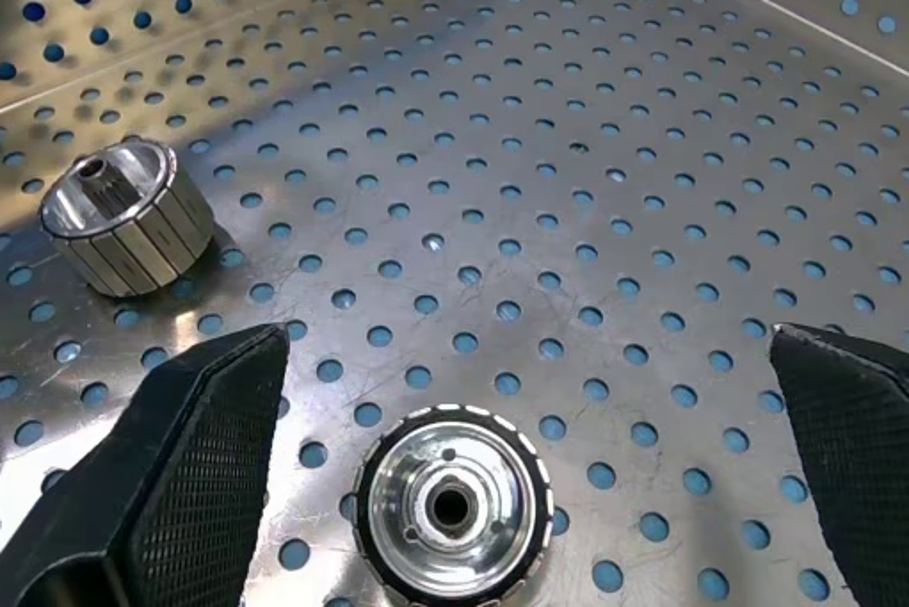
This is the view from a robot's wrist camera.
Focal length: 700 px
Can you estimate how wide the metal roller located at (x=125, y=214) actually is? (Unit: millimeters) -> 35
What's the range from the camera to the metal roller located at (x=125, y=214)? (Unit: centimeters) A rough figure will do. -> 16
